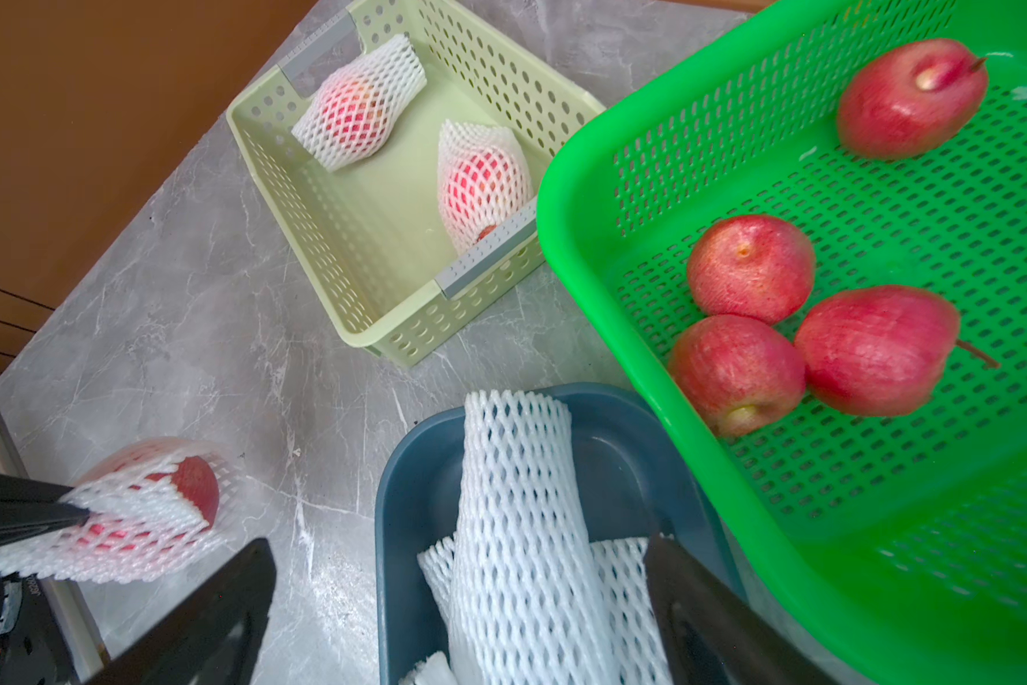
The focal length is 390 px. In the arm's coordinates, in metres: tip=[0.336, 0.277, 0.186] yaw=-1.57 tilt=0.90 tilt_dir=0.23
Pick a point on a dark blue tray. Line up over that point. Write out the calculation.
Dark blue tray: pixel (640, 492)
Where the gripper would land: (519, 540)
Error right in the picture ≈ 0.064 m
Error up in the picture ≈ 0.023 m
Picture right, in the arm's axes = (cos(yaw), sin(yaw)) = (cos(-1.57), sin(-1.57)) = (0.001, -1.000)
Picture up, in the arm's axes = (-sin(yaw), cos(yaw)) = (1.000, 0.001)
Move = error right · picture right + error up · picture up = 0.064 · (0.001, -1.000) + 0.023 · (1.000, 0.001) = (0.023, -0.064) m
New position = tip + move = (0.336, 0.277) + (0.023, -0.064) = (0.359, 0.213) m
Length of the move = √(0.023² + (-0.064)²) = 0.068 m
Lined up before moving (within 0.02 m)? 0.068 ≥ 0.02, so no
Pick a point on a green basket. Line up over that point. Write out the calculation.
Green basket: pixel (874, 513)
Where the gripper would land: (519, 540)
Error right in the picture ≈ 0.176 m
Error up in the picture ≈ 0.013 m
Picture right, in the arm's axes = (cos(yaw), sin(yaw)) = (cos(-1.57), sin(-1.57)) = (0.001, -1.000)
Picture up, in the arm's axes = (-sin(yaw), cos(yaw)) = (1.000, 0.001)
Move = error right · picture right + error up · picture up = 0.176 · (0.001, -1.000) + 0.013 · (1.000, 0.001) = (0.013, -0.176) m
New position = tip + move = (0.336, 0.277) + (0.013, -0.176) = (0.349, 0.101) m
Length of the move = √(0.013² + (-0.176)²) = 0.176 m
Lined up before moving (within 0.02 m)? 0.176 ≥ 0.02, so no
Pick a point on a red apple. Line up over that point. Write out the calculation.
Red apple: pixel (751, 261)
Where the gripper would land: (519, 540)
Error right in the picture ≈ 0.130 m
Error up in the picture ≈ 0.129 m
Picture right, in the arm's axes = (cos(yaw), sin(yaw)) = (cos(-1.57), sin(-1.57)) = (0.001, -1.000)
Picture up, in the arm's axes = (-sin(yaw), cos(yaw)) = (1.000, 0.001)
Move = error right · picture right + error up · picture up = 0.130 · (0.001, -1.000) + 0.129 · (1.000, 0.001) = (0.129, -0.130) m
New position = tip + move = (0.336, 0.277) + (0.129, -0.130) = (0.465, 0.147) m
Length of the move = √(0.129² + (-0.130)²) = 0.183 m
Lined up before moving (within 0.02 m)? 0.183 ≥ 0.02, so no
